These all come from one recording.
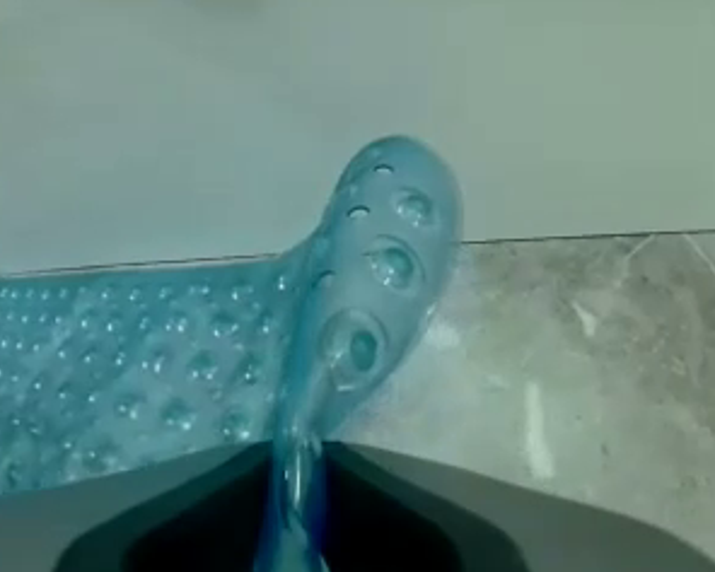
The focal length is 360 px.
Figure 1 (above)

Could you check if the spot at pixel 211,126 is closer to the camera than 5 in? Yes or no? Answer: no
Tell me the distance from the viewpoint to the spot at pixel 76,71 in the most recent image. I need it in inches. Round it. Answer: The spot at pixel 76,71 in the most recent image sits about 8 in away.
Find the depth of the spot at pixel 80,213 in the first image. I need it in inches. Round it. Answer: The depth is 12 in.
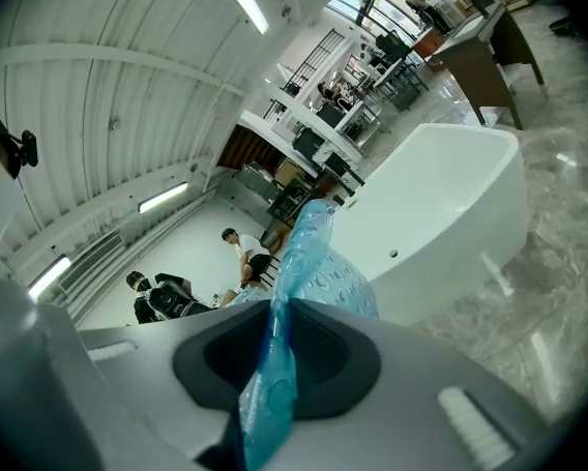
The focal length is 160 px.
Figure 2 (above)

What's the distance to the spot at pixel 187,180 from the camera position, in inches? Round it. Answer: The spot at pixel 187,180 sits about 109 in away.
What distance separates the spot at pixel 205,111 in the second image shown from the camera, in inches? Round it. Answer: Estimated at 77 in.
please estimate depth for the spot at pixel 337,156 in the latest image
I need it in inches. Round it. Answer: Around 98 in.
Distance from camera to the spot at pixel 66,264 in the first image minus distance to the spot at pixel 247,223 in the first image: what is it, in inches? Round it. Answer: It's 3 in farther away.
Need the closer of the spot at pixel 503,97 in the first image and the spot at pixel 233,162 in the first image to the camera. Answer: The spot at pixel 503,97 in the first image, I think.
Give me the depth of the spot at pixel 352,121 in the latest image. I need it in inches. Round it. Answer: The depth is 94 in.
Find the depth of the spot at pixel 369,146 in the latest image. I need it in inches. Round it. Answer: Around 106 in.
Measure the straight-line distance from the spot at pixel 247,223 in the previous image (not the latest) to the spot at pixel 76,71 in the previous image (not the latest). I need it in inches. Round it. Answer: Just about 7 in.
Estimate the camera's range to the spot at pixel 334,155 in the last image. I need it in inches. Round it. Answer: That's 98 in.
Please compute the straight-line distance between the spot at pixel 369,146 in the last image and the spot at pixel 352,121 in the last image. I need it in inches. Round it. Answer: Straight line: 24 in.
